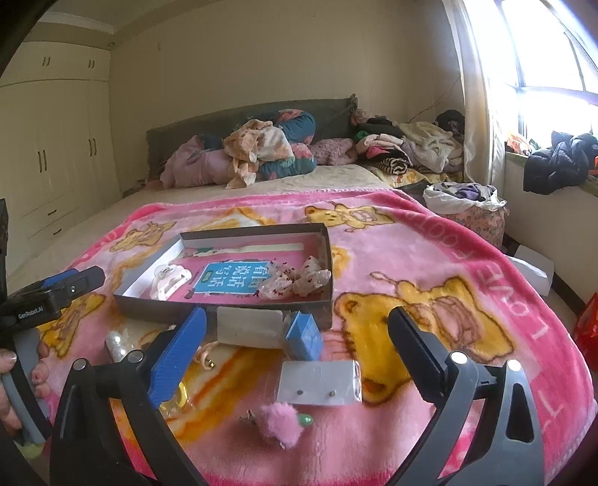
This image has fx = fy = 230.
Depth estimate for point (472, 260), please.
30.0 cm.
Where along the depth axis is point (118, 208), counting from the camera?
116.3 cm.
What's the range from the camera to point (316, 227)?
42.2 cm.
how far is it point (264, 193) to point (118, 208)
105.8 cm.
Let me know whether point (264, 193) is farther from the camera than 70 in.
No.
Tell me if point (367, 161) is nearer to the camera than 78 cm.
No.
